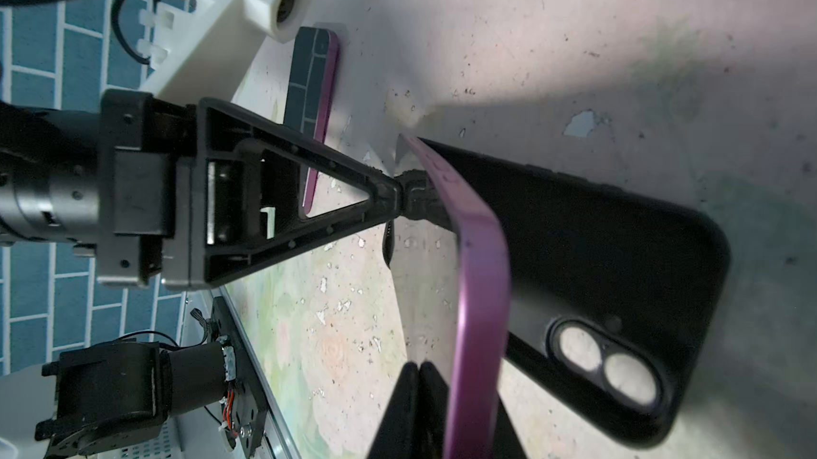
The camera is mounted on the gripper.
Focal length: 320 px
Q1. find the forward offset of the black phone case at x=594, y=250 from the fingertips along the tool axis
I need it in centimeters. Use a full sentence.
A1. Along the gripper's pointing direction, the black phone case at x=594, y=250 lies ahead of the fingertips by 3.3 cm.

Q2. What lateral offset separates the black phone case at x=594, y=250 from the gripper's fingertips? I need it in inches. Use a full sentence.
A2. The side-to-side move that centers the gripper on the black phone case at x=594, y=250 is 2.2 in right.

